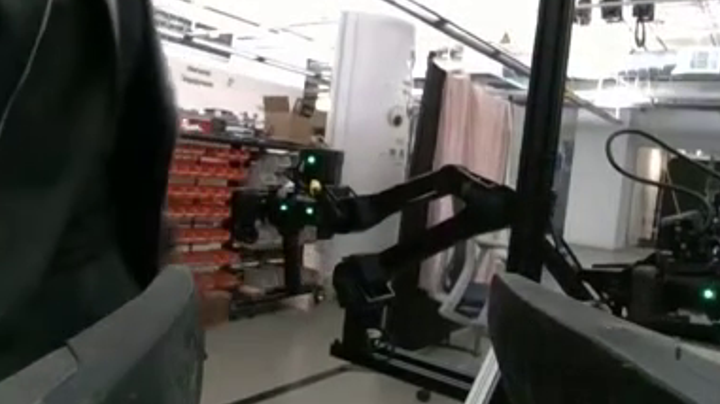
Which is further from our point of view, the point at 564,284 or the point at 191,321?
the point at 564,284

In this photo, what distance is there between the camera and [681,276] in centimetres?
66.8

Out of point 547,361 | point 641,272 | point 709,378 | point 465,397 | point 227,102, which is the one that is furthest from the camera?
point 227,102

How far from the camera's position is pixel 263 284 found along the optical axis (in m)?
4.26

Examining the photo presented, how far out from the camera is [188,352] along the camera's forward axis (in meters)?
0.09

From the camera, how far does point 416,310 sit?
3.34 m

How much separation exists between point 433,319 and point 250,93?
2127 millimetres

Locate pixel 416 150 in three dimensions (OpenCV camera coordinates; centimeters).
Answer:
(29.6, -28.1, 335.6)

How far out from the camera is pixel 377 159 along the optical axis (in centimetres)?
430.1

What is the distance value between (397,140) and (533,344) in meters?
4.25

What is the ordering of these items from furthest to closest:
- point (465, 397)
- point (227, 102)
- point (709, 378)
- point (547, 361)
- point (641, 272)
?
point (227, 102), point (465, 397), point (641, 272), point (547, 361), point (709, 378)

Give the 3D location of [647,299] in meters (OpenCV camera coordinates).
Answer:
(0.299, 0.102, 0.677)

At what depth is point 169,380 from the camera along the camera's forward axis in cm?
8.4

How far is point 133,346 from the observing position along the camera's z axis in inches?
2.85

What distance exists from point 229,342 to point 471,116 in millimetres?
1908

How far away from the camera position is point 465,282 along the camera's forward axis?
3147mm

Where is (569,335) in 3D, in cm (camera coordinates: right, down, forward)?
(2.8, 1.8, 8.6)

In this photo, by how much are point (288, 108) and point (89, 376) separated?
4.36 m

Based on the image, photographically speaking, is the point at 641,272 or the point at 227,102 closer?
the point at 641,272

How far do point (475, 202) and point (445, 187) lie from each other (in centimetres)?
5.7

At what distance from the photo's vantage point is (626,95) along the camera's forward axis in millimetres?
4694

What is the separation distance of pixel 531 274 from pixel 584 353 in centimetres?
72.5

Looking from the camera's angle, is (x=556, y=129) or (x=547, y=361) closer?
(x=547, y=361)
